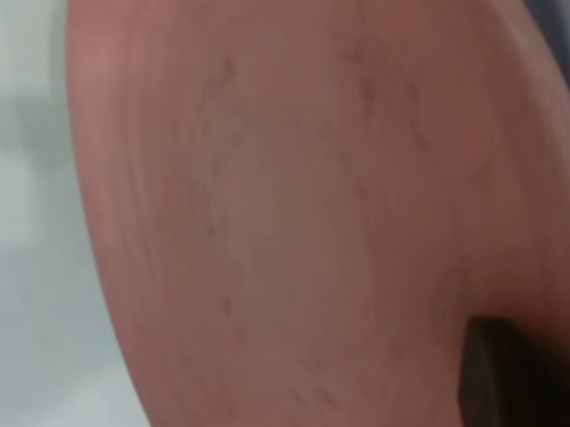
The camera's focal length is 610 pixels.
(1) Distance from camera to point (97, 351) minus distance to point (490, 365): what is it in inches? Tell me briefly.
Solution: Just about 10.0 inches.
(2) Determine the distance from point (97, 351) to point (96, 415). Use inches. Answer in a sentence.
Solution: It's about 1.6 inches.
(3) Can you estimate how far point (497, 395) is from point (99, 311) in inches? Answer in a sentence.
Solution: It comes to 11.8 inches.
